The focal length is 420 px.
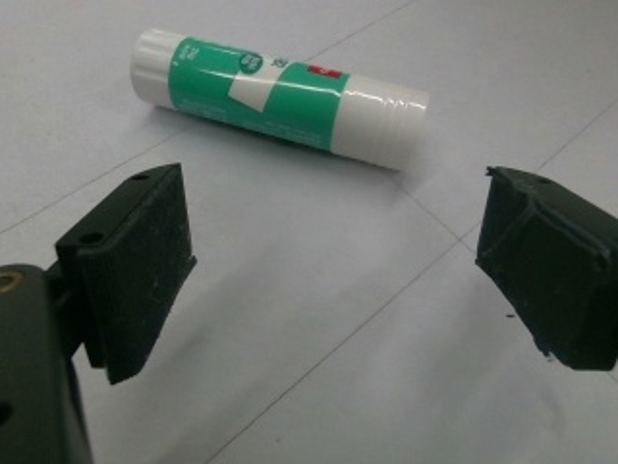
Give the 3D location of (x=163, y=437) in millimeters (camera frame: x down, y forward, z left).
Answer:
(51, 103, 36)

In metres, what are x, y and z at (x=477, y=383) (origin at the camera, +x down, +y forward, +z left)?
(0.040, 0.111, -0.045)

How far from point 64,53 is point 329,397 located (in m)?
0.165

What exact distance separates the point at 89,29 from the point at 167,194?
0.124 m

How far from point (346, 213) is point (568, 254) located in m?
0.071

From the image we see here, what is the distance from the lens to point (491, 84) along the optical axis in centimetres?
16.2

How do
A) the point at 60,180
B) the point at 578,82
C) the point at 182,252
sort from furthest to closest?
1. the point at 578,82
2. the point at 60,180
3. the point at 182,252

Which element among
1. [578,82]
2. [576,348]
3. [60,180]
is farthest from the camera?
[578,82]

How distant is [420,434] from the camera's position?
0.105m

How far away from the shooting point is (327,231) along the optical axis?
0.434 feet

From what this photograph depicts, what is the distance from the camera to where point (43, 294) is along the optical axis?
0.067 meters

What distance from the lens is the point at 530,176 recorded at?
0.307 ft

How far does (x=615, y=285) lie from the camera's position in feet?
0.229

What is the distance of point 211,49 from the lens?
0.134 meters

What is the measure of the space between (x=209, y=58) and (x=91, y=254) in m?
0.087

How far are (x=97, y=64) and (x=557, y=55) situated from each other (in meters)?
0.185

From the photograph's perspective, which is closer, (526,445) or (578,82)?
(526,445)

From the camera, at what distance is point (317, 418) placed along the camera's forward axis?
106 mm

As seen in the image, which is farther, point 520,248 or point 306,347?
point 306,347

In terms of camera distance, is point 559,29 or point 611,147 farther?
point 559,29

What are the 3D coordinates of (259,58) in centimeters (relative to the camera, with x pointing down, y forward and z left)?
(-5.5, 13.2, 1.6)

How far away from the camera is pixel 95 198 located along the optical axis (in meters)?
0.136

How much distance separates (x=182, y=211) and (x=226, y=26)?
108 mm
